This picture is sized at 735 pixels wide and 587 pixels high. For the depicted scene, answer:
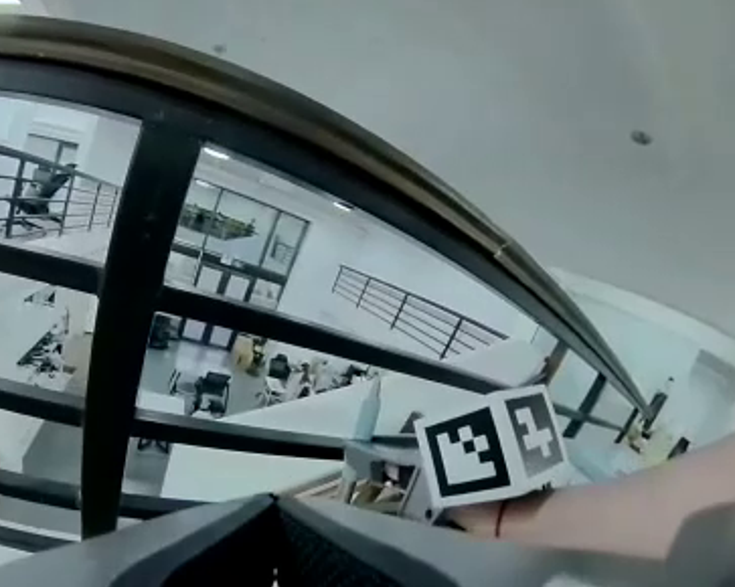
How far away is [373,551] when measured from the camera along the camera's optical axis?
65 mm

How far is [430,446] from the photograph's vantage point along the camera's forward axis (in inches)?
7.91

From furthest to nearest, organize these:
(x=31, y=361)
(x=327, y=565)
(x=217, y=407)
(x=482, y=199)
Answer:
(x=217, y=407), (x=31, y=361), (x=482, y=199), (x=327, y=565)

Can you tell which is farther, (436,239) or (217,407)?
(217,407)

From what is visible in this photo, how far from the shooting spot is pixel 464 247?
0.443m

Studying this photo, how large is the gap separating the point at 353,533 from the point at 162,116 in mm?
327

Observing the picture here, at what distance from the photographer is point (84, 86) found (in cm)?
17.3

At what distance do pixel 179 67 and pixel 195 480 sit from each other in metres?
2.648

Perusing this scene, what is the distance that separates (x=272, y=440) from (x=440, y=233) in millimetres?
373

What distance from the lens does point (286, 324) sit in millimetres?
342

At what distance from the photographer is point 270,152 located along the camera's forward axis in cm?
28.0

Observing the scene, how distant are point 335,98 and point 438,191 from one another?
0.532 feet

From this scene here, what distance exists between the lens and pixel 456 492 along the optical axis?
18.1 cm

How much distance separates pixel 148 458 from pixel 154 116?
4.652m

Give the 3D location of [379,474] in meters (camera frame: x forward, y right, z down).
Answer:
(0.246, 0.019, 0.156)

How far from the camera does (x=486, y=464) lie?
178 mm

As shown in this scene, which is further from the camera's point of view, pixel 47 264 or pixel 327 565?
pixel 47 264

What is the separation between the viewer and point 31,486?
0.209 m

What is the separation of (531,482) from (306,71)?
0.381m

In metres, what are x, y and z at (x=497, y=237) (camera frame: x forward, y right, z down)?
(0.471, 0.192, -0.083)

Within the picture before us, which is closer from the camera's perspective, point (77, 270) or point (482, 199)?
point (77, 270)

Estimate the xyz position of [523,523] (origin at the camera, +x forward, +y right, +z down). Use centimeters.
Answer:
(18.7, 12.5, 15.5)

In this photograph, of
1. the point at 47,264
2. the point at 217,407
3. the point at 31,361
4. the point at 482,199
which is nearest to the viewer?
the point at 47,264
